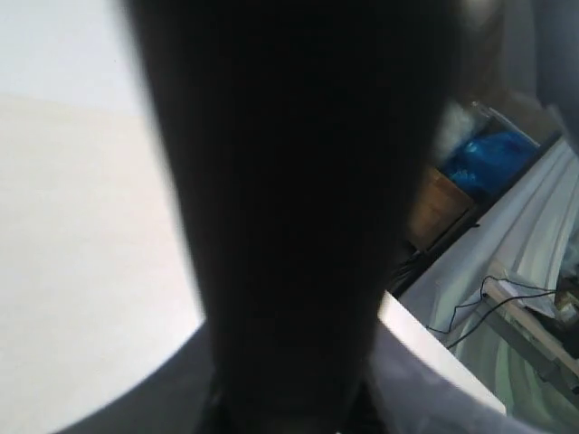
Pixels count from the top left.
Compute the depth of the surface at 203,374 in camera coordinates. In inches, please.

2.8 inches

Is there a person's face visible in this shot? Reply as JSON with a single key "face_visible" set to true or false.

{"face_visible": false}

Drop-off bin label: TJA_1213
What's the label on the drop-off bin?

The drop-off bin's label is TJA_1213.

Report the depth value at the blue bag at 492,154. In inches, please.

122.8 inches

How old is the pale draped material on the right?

Can't tell from a photo.

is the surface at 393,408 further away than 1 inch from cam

yes

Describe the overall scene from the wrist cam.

A large, dark, out-of-focus shape runs down the middle of the frame and blocks much of the view. Behind it is a plain pale surface on the left, and on the right there's a cluttered area with something bright blue, a brown box-like item, pale draped material and dark cables.

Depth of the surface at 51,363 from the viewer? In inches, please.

11.2 inches

